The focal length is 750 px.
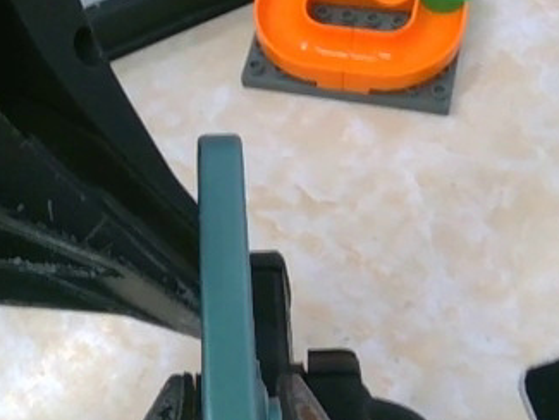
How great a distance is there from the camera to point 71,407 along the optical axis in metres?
0.386

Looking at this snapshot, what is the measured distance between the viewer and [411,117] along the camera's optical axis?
45.7 centimetres

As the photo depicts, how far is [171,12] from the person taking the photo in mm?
489

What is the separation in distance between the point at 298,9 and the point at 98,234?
1.090ft

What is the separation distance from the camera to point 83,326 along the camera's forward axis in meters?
0.408

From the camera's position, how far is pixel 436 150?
1.458ft

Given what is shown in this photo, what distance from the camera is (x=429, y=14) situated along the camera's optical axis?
0.466 metres

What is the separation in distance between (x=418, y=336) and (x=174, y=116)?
203 millimetres

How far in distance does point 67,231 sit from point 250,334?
6.8cm

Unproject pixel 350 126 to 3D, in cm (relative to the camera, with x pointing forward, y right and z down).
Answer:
(45.7, 4.2, -4.9)

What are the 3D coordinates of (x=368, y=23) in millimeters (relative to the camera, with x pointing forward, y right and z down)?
(477, 55, -115)

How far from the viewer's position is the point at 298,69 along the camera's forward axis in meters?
0.455

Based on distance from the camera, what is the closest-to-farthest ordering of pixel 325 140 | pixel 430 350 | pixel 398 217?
pixel 430 350 < pixel 398 217 < pixel 325 140

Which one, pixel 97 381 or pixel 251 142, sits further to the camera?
pixel 251 142

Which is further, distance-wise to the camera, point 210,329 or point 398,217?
point 398,217

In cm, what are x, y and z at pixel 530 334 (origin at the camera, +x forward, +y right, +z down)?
(38.6, 13.1, 6.5)

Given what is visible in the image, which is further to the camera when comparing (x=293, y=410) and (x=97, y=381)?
(x=97, y=381)

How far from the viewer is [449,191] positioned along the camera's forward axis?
0.430m

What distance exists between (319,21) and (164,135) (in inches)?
4.72

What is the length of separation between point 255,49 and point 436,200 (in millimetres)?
150

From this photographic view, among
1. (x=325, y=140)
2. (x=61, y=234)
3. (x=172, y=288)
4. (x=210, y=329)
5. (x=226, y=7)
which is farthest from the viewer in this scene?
(x=226, y=7)

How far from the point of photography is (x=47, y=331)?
1.339 ft

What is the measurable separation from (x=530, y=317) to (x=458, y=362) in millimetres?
46
